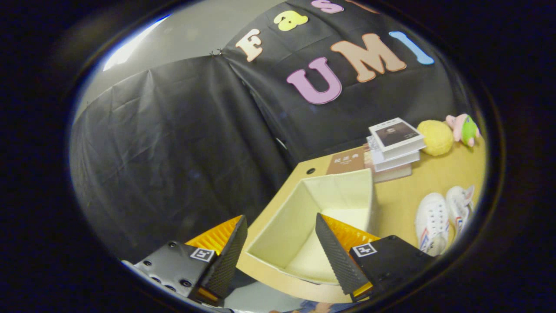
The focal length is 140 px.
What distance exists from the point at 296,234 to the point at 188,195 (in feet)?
1.80

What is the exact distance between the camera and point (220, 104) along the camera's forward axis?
30.58 inches

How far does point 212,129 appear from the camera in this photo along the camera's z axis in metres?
0.73

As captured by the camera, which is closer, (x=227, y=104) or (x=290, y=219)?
(x=290, y=219)

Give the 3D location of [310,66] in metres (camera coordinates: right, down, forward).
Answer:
(0.180, -0.694, 0.692)

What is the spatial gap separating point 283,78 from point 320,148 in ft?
2.09

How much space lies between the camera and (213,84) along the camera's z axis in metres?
0.77

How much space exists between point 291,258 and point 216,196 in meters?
0.52

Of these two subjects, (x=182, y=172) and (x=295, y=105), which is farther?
(x=295, y=105)

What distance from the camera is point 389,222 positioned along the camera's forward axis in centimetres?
25.3

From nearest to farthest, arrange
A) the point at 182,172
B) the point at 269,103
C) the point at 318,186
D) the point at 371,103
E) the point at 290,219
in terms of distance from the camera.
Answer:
the point at 290,219, the point at 318,186, the point at 182,172, the point at 371,103, the point at 269,103

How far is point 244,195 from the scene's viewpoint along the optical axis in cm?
76.2

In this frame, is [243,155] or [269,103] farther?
[269,103]

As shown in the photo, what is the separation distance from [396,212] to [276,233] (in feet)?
1.05

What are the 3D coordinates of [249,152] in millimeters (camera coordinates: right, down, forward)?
(-197, -68, 851)

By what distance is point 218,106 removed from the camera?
77.0 cm

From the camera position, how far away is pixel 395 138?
388 millimetres

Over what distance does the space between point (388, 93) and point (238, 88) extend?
0.99 metres

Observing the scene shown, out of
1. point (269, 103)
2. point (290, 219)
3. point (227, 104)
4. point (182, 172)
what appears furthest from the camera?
point (269, 103)

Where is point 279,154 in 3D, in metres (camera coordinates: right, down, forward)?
(-0.019, -0.064, 0.992)

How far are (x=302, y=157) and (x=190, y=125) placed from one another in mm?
819

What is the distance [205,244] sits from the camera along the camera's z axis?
75mm

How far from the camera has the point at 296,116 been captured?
951mm
